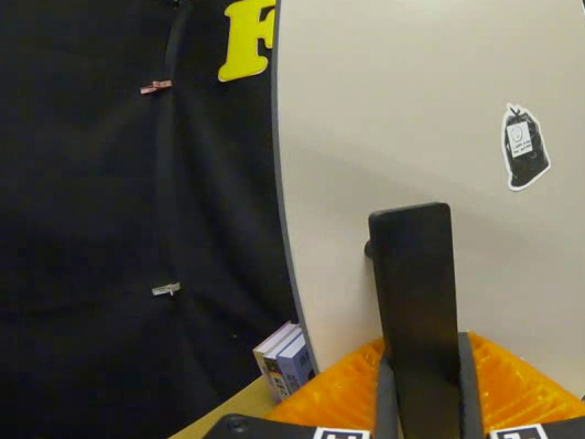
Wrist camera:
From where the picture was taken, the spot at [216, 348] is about 104.5 centimetres away.
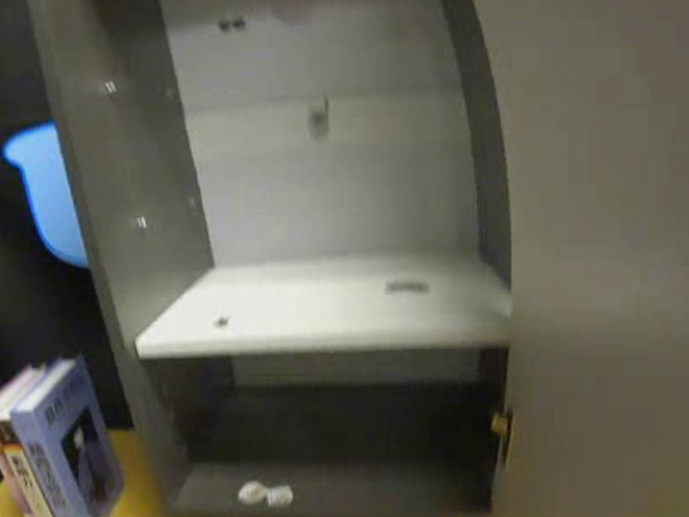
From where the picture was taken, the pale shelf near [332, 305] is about 54.5 centimetres away.
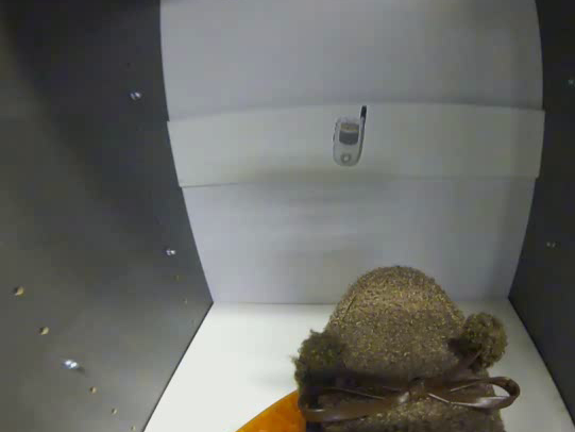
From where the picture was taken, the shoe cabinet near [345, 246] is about 35.7 centimetres away.
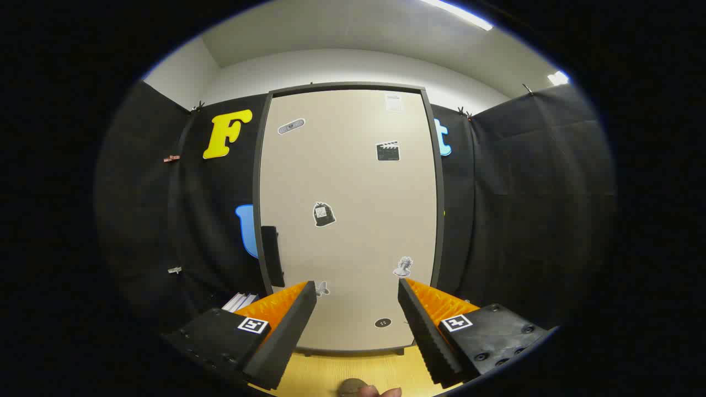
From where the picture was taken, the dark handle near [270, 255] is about 33.2 centimetres away.
